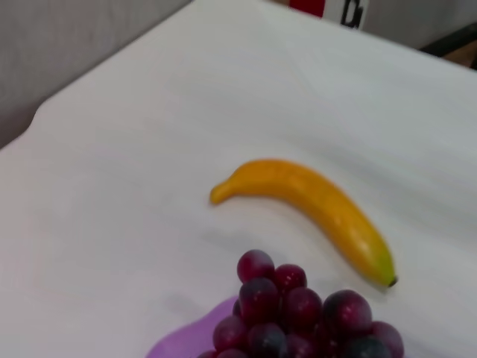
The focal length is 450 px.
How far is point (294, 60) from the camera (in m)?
0.640
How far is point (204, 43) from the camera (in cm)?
66.4
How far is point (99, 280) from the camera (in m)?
0.412
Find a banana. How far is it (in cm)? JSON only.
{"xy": [285, 180], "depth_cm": 45.3}
